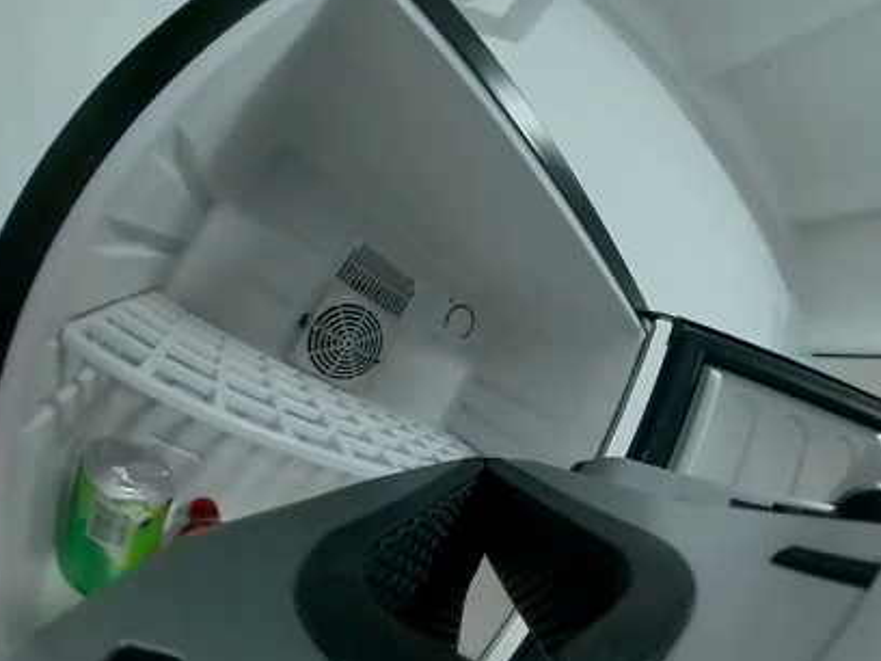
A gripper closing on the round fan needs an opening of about 0.080 m.
